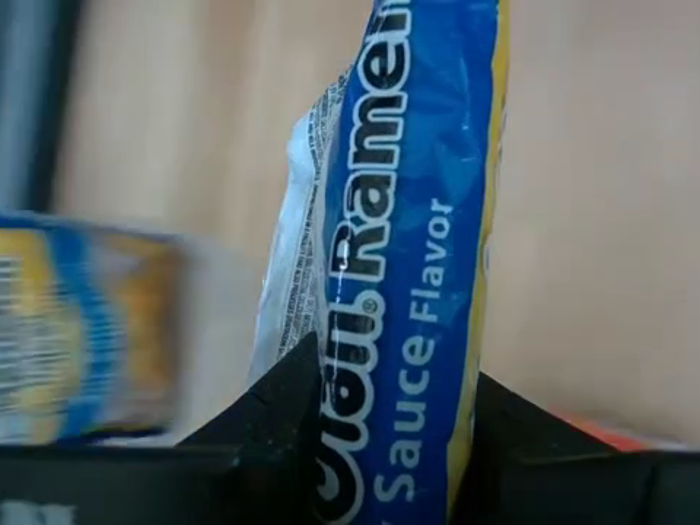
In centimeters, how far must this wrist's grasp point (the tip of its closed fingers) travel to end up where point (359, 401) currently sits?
4.7

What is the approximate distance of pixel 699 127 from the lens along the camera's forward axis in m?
0.253

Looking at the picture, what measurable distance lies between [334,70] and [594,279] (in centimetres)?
19.5

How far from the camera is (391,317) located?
6.2 centimetres

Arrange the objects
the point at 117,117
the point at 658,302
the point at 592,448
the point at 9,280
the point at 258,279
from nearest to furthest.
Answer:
the point at 592,448, the point at 9,280, the point at 658,302, the point at 258,279, the point at 117,117

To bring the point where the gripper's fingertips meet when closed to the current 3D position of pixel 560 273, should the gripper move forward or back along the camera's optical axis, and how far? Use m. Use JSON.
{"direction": "forward", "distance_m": 0.152}

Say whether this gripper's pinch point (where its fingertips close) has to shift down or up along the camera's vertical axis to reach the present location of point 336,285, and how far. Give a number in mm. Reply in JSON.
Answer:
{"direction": "up", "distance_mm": 17}

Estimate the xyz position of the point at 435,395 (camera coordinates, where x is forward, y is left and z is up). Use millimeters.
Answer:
(62, -11, -17)

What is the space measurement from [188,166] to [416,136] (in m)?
0.285

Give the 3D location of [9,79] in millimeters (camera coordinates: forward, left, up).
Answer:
(357, 273, 147)

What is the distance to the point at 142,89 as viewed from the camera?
33.1cm

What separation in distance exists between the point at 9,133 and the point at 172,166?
154 millimetres

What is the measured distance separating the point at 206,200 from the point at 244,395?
0.857ft

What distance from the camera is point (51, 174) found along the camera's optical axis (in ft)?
1.125

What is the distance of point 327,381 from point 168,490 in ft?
0.106

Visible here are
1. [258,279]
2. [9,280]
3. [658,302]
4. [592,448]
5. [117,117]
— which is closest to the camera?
[592,448]

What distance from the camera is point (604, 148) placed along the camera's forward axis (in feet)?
0.860

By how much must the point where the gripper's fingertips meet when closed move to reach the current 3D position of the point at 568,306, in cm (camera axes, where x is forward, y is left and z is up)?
(15.1, -11.4, -0.4)

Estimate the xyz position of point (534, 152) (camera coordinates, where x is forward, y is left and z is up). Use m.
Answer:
(0.270, -0.102, 0.061)

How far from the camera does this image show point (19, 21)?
0.357 m

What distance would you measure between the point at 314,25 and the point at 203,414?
0.263 metres

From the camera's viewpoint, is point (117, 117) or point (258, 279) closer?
point (258, 279)

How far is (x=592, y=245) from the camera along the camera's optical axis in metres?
0.260

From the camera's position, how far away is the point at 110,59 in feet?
1.111

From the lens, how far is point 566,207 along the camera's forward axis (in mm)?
264

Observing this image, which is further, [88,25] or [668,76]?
[88,25]

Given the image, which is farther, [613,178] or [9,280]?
[613,178]
